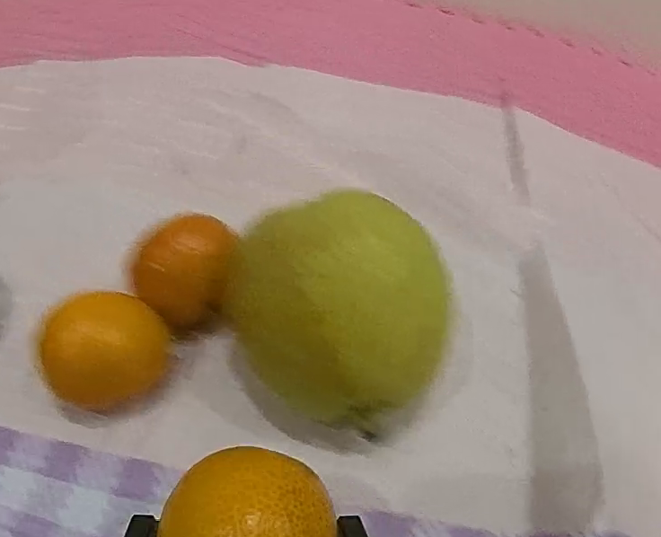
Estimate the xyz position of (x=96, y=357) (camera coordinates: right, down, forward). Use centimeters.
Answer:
(-6.6, 2.4, 14.4)

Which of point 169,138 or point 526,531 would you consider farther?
point 169,138

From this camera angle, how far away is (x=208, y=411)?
0.165 metres

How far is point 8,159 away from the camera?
0.245 m

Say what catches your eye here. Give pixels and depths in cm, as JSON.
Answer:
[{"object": "green pear", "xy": [342, 307], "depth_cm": 13.3}]

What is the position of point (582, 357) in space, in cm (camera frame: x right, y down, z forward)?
(9.2, 2.7, 18.4)

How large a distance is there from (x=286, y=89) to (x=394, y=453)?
211mm

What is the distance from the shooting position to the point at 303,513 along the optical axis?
9.6 centimetres

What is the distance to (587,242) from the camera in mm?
241

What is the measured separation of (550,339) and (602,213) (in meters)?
0.105

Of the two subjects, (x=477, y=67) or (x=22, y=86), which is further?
(x=477, y=67)

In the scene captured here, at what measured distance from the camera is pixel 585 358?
0.604 ft

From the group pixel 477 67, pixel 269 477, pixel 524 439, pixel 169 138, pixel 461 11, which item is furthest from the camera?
pixel 461 11

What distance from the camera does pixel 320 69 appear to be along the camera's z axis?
31.8 cm

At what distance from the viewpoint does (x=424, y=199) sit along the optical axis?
0.244 meters

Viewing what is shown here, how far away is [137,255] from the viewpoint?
0.555 ft

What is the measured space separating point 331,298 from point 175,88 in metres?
0.211

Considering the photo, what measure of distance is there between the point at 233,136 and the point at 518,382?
0.561 feet
